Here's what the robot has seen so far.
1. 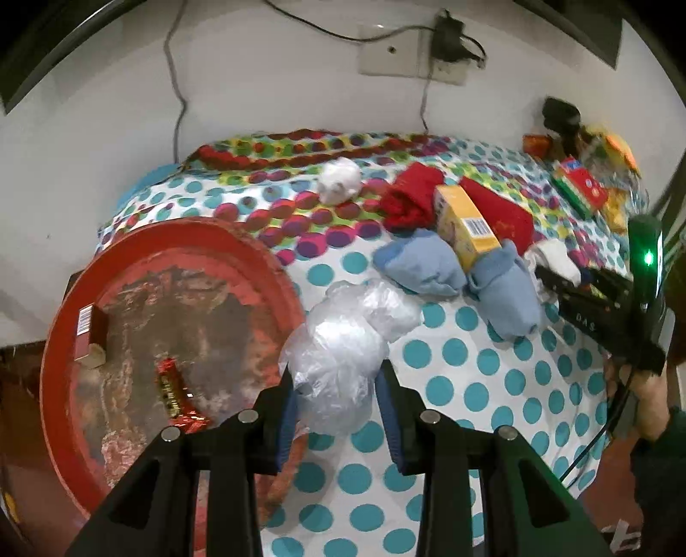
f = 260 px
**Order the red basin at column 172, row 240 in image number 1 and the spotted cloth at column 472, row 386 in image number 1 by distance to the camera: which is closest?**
the spotted cloth

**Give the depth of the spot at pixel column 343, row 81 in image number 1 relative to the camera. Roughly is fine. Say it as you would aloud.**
twenty-eight centimetres

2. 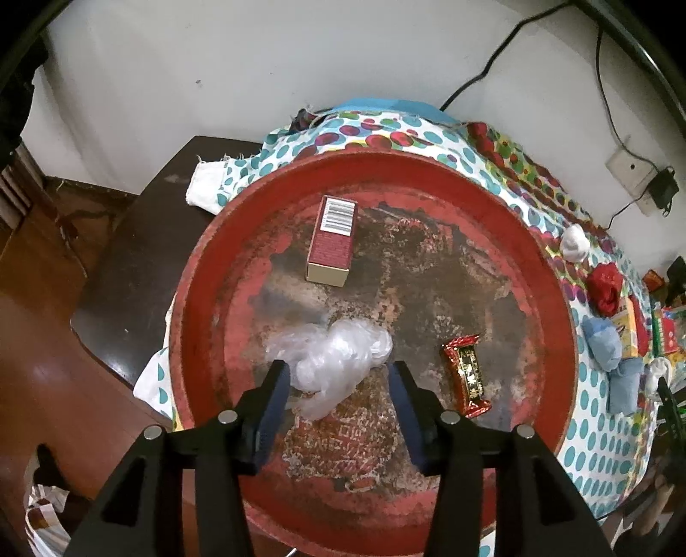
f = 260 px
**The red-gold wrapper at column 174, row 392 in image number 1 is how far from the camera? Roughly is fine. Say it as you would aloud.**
seventeen centimetres

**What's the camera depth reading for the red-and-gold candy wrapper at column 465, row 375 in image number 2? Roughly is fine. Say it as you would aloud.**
seventeen centimetres

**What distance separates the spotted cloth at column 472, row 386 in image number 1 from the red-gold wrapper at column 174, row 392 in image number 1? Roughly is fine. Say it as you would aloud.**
twenty-four centimetres

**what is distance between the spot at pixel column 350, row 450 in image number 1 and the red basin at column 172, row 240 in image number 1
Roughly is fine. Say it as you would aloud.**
twenty-eight centimetres

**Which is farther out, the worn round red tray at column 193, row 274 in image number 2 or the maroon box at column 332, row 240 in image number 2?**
the maroon box

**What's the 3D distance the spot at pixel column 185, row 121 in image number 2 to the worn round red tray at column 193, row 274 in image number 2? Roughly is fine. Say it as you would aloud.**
fifty-five centimetres

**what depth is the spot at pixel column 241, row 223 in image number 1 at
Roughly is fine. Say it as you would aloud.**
twenty-eight centimetres

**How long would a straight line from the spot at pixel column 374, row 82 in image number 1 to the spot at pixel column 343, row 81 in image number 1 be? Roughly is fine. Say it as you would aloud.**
five centimetres

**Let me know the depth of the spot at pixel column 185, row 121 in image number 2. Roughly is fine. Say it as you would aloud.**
forty-three centimetres

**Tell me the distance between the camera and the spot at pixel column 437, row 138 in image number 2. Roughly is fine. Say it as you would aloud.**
twenty-six centimetres

